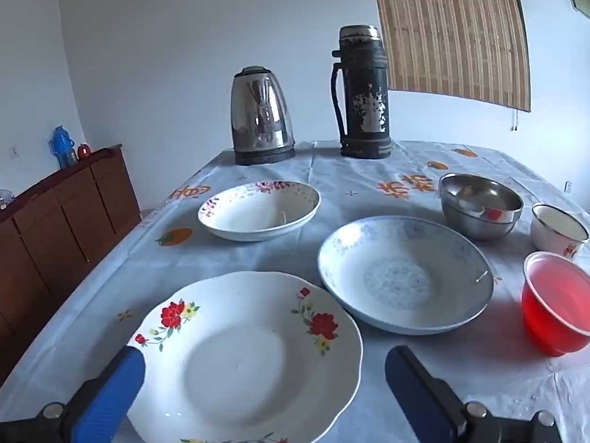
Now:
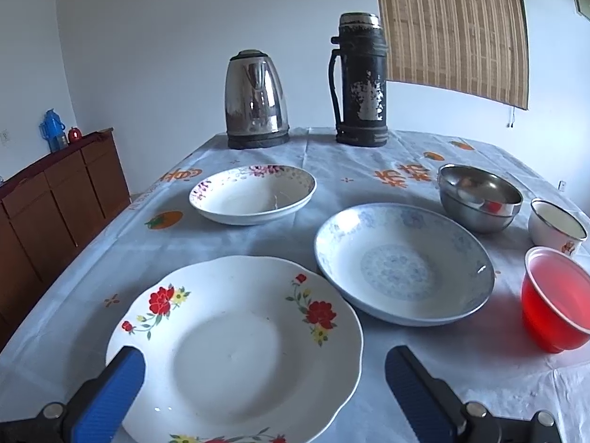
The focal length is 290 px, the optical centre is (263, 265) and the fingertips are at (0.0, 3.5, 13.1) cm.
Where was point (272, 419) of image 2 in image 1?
[276, 424]
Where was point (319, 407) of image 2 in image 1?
[320, 413]
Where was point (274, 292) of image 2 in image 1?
[280, 306]
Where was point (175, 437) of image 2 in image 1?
[184, 441]
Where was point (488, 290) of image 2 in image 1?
[487, 297]
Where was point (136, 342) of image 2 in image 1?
[148, 353]
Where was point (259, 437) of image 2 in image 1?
[263, 440]
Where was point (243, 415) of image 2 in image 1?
[249, 421]
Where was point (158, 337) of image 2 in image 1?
[169, 349]
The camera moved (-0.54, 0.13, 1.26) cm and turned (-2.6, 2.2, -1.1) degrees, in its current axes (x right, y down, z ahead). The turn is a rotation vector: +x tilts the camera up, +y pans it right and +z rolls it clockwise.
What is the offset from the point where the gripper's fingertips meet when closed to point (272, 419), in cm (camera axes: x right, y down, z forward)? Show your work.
In image 1: (276, 424)
Lens distortion: too large to triangulate
Estimated depth: about 16.0 cm
Right of the camera: about 0.6 cm
Down from the camera: about 9.4 cm
Offset = (right, down, depth) - fingertips = (0.6, 9.4, 16.0) - (0.0, 3.5, 13.1) = (0.6, 5.9, 2.9) cm
Between the fingers? no
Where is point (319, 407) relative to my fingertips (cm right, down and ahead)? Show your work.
In image 1: (320, 413)
Lens distortion: significant, but it mostly cancels in the depth
With the camera's turn undone = (320, 413) rotated by (2.6, -2.2, 1.1) degrees = (305, 397)
Shift in x = 305 - 319 = -14 px
Pixels from centre = 305 - 263 = 42 px
Depth = (focal length * move right - pixels from centre * move ahead) / shift = (290 * (-0.54) - 42 * 1.26) / (-14) = (-156.6 - 52.92) / (-14) = -209.52 / (-14) = 15.0 cm
Right of the camera: about 3.2 cm
Down from the camera: about 8.1 cm
Offset = (right, down, depth) - fingertips = (3.2, 8.1, 15.0) - (0.0, 3.5, 13.1) = (3.2, 4.6, 1.9) cm
Between the fingers? no
